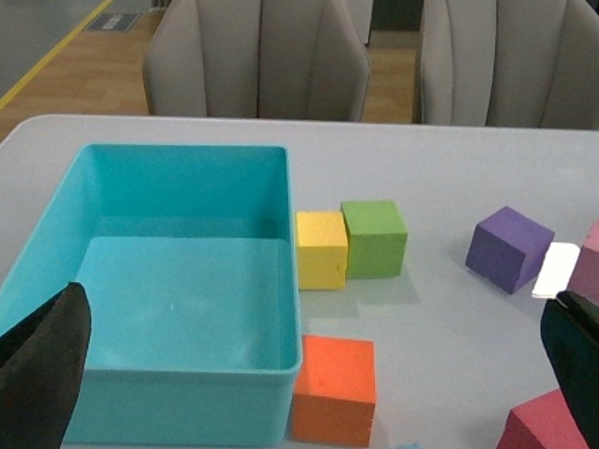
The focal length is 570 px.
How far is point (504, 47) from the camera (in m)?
1.15
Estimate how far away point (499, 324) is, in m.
0.57
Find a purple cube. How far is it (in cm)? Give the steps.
Position in the image: (509, 244)
Endpoints: (475, 231), (540, 267)
Span in the image = √((540 − 475)² + (267 − 231)²) = 74 px
True span ≈ 8.0 cm
Distance from the camera = focal length × true span ÷ span in the image = 570 × 8.0 ÷ 74 = 61.6 cm
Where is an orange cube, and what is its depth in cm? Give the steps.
Position in the image: (335, 382)
Endpoints: (330, 444), (340, 339)
Span in the image = √((340 − 330)² + (444 − 339)²) = 105 px
True span ≈ 8.2 cm
Distance from the camera = focal length × true span ÷ span in the image = 570 × 8.2 ÷ 105 = 44.5 cm
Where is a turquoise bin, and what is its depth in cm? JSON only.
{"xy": [173, 235], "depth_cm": 68.0}
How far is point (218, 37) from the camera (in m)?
1.19
